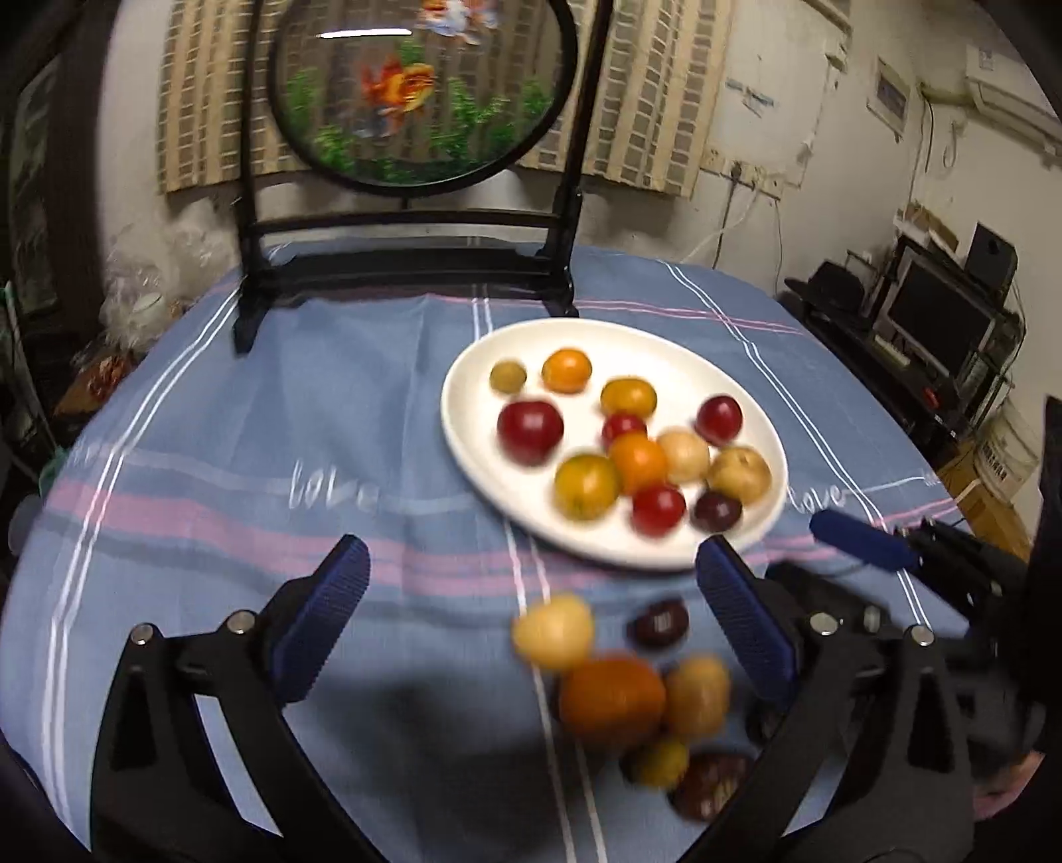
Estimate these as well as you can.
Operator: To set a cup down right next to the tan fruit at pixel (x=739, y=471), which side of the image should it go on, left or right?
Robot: Right
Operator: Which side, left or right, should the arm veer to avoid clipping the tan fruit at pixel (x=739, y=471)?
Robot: Left
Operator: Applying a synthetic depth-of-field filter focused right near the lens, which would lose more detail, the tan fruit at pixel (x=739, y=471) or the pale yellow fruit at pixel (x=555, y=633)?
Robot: The tan fruit
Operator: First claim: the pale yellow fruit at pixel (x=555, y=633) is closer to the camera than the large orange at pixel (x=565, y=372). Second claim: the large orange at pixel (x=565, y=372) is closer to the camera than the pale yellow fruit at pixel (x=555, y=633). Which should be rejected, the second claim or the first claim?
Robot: The second claim
